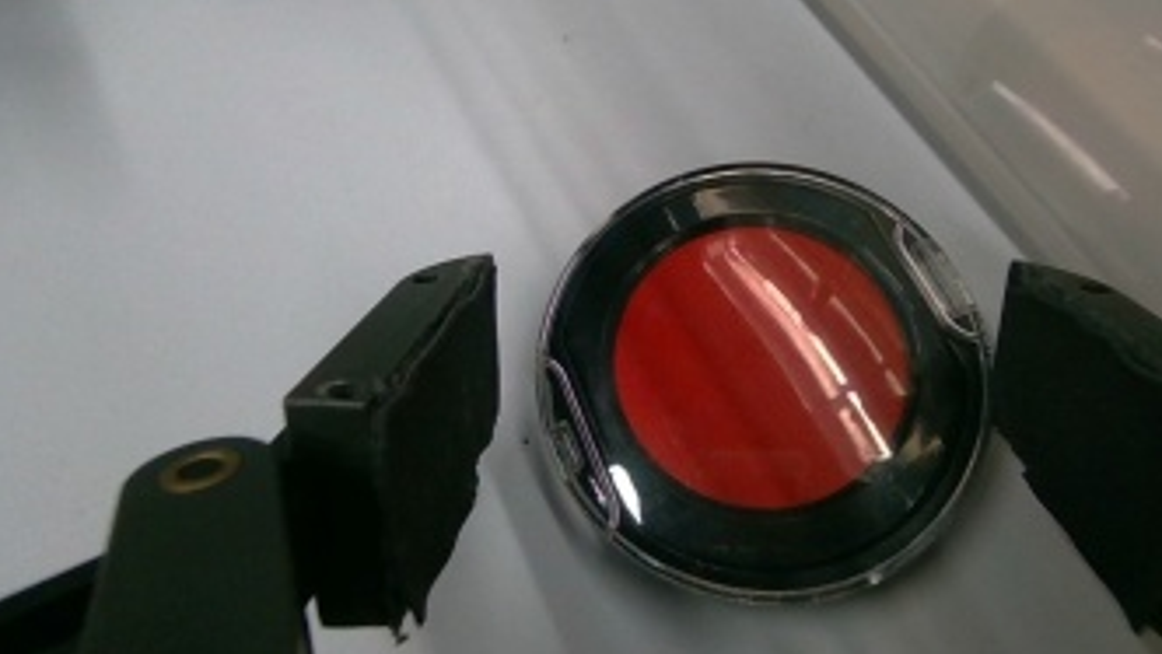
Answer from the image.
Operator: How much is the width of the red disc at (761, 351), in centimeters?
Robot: Probably around 4.0 cm.
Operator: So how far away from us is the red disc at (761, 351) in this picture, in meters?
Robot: It's roughly 0.107 m from the lens.
